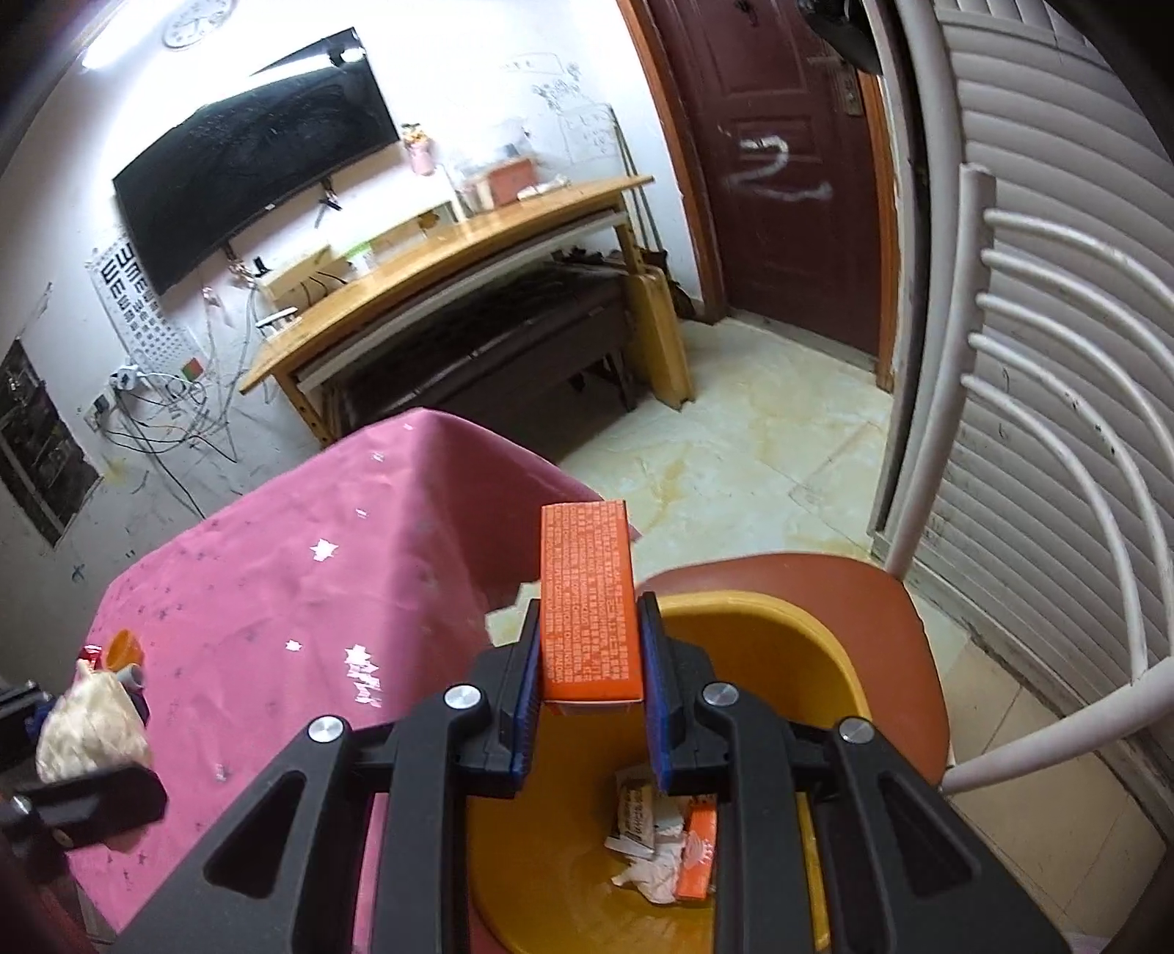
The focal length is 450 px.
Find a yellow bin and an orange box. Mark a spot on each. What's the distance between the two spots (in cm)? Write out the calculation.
Yellow bin: at (540, 862), depth: about 24.7 cm
Orange box: at (588, 630), depth: about 9.9 cm
Gap in the image plane: about 23.6 cm
Depth gap = 24.7 - 9.9 = 14.8 cm
Distance = sqrt(gap in the image plane^2 + depth gap^2) = sqrt(23.6^2 + 14.8^2) = 27.9 cm
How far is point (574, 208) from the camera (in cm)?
93.5
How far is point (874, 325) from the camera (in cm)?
116.2
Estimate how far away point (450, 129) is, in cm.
111.8
